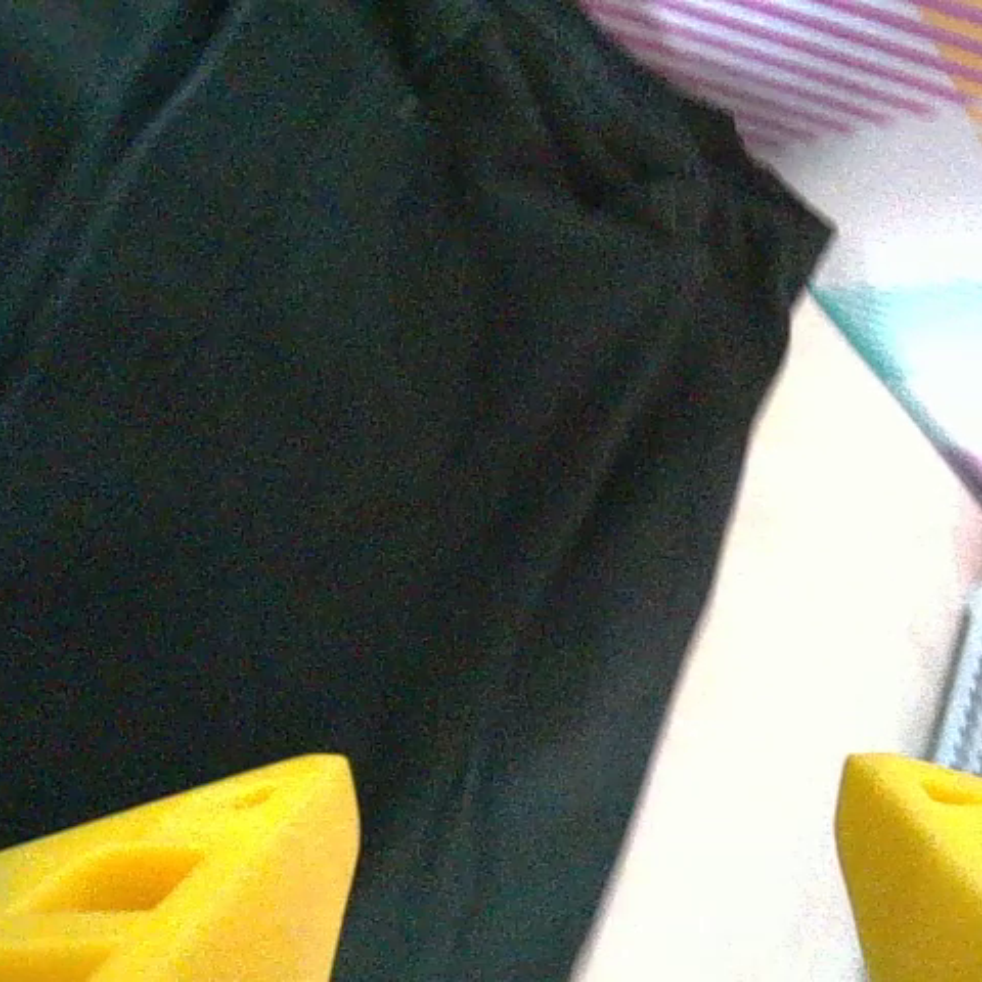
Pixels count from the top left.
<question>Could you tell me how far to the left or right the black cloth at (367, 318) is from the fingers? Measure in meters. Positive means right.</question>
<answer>-0.052</answer>
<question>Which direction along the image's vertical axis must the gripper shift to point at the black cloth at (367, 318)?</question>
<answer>up</answer>
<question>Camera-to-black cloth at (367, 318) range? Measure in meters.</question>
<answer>0.186</answer>
